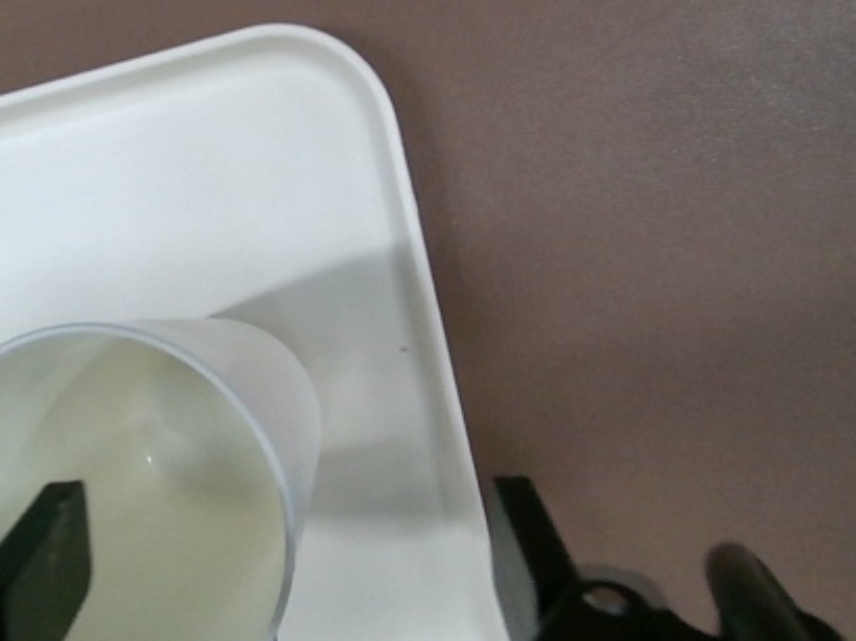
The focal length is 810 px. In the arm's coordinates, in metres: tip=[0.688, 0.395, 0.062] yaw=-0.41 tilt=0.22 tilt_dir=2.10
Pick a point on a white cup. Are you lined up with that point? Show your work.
White cup: at (180, 418)
Going straight down, the gripper lands at: (320, 454)
Error right in the picture ≈ -0.043 m
Error up in the picture ≈ 0.003 m
Picture right, in the arm's axes = (cos(yaw), sin(yaw)) = (cos(-0.41), sin(-0.41)) = (0.917, -0.399)
Picture up, in the arm's axes = (-sin(yaw), cos(yaw)) = (0.399, 0.917)
Move = error right × picture right + error up × picture up = -0.043 × (0.917, -0.399) + 0.003 × (0.399, 0.917) = (-0.038, 0.020) m
Target = tip + move = (0.688, 0.395) + (-0.038, 0.020) = (0.650, 0.415) m
Distance to move = √((-0.038)² + 0.020²) = 0.043 m
Lined up (within 0.02 m)? 0.043 ≥ 0.02, so no
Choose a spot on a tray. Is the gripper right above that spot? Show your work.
Tray: at (222, 174)
Going straight down, the gripper lands at: (320, 454)
Error right in the picture ≈ -0.032 m
Error up in the picture ≈ 0.070 m
Picture right, in the arm's axes = (cos(yaw), sin(yaw)) = (cos(-0.41), sin(-0.41)) = (0.917, -0.399)
Picture up, in the arm's axes = (-sin(yaw), cos(yaw)) = (0.399, 0.917)
Move = error right × picture right + error up × picture up = -0.032 × (0.917, -0.399) + 0.070 × (0.399, 0.917) = (-0.001, 0.077) m
Target = tip + move = (0.688, 0.395) + (-0.001, 0.077) = (0.687, 0.472) m
Distance to move = √((-0.001)² + 0.077²) = 0.077 m
Lined up (within 0.02 m)? 0.077 ≥ 0.02, so no
